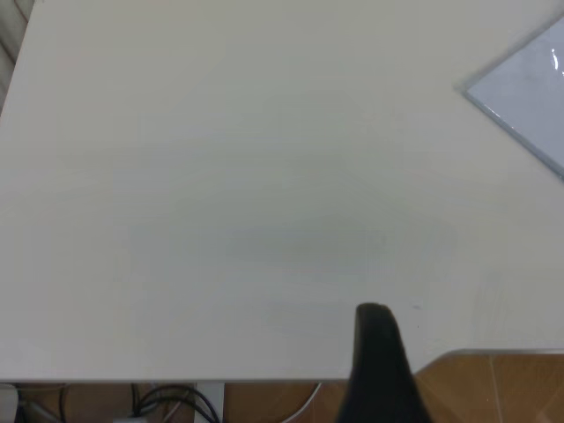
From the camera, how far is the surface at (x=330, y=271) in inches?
18.8 inches
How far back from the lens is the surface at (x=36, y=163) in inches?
20.8 inches
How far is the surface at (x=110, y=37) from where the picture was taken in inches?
23.4 inches
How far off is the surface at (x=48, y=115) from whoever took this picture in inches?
21.8 inches
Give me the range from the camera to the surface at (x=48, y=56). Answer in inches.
23.0 inches
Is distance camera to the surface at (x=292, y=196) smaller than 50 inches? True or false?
true
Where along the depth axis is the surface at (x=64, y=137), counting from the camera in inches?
21.3 inches
